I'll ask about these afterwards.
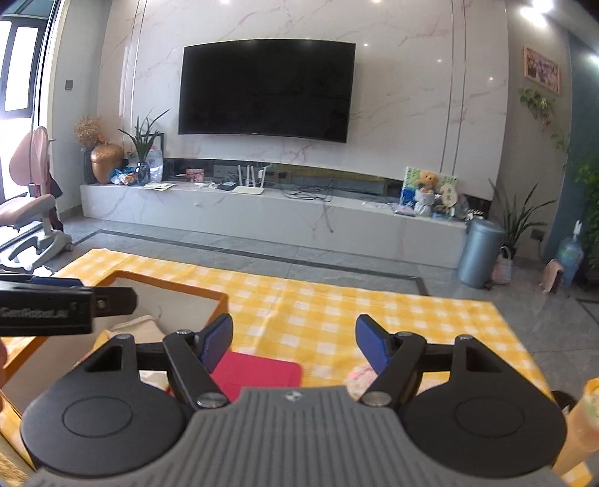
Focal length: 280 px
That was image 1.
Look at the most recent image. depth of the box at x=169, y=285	0.37 m
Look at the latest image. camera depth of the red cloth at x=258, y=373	0.24 m
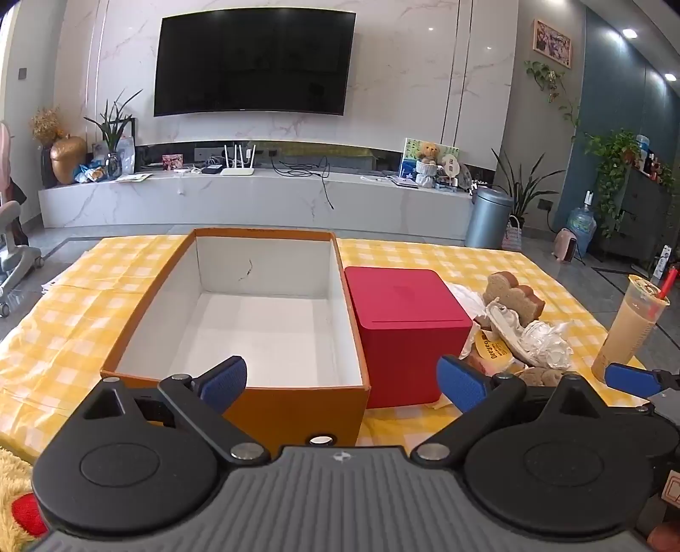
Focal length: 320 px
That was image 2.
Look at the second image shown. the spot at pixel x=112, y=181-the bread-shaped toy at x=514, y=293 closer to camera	The bread-shaped toy at x=514, y=293
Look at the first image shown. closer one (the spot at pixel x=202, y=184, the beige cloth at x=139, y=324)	The beige cloth at x=139, y=324
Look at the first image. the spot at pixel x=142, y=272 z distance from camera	0.59 m
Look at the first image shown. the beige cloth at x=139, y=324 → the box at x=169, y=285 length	0.09 m
